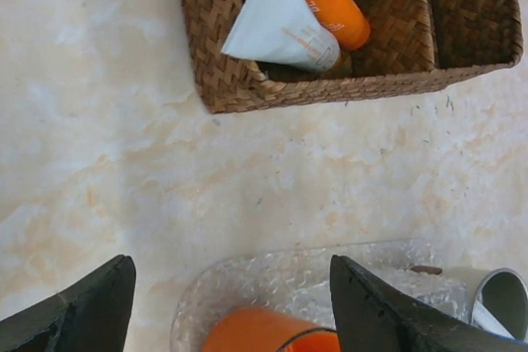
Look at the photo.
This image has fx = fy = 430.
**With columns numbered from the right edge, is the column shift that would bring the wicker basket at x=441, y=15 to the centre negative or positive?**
Positive.

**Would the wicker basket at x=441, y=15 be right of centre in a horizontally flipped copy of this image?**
No.

